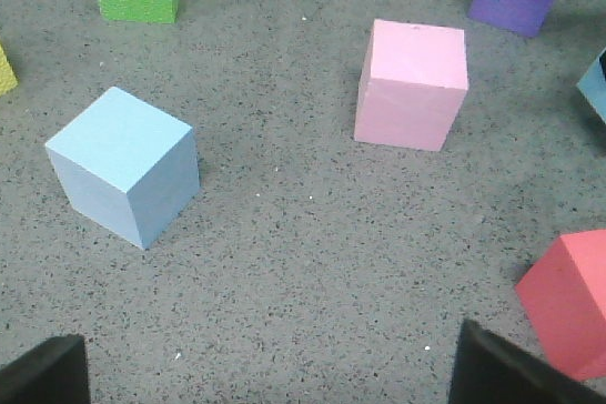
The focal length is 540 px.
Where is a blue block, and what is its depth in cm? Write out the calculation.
Pixel: (124, 158)
Endpoints: (76, 118), (180, 210)
Size in pixels = √((180 − 76)² + (210 − 118)²) = 139 px
Physical size ≈ 8.3 cm
Distance = focal length × physical size / size in pixels = 540 × 8.3 / 139 = 32.2 cm
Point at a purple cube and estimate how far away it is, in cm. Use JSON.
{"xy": [521, 17], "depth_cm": 45.7}
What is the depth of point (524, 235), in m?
0.358
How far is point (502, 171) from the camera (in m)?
0.386
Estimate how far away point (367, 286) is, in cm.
33.4
